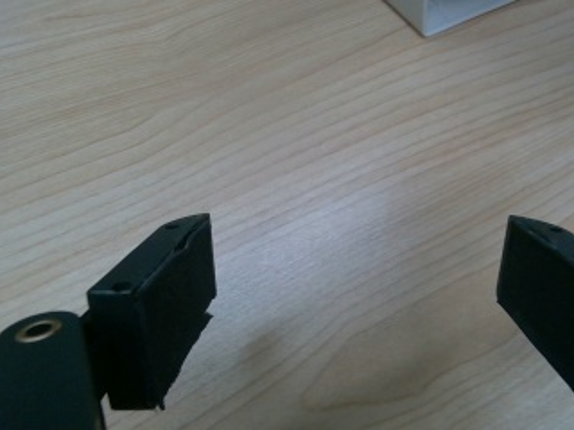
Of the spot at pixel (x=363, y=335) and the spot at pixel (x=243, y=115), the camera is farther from the spot at pixel (x=243, y=115).
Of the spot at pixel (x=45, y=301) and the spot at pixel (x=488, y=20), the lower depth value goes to the spot at pixel (x=45, y=301).
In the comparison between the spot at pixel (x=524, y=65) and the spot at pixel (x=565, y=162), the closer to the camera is the spot at pixel (x=565, y=162).
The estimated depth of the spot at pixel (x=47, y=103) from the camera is 18.0 cm.
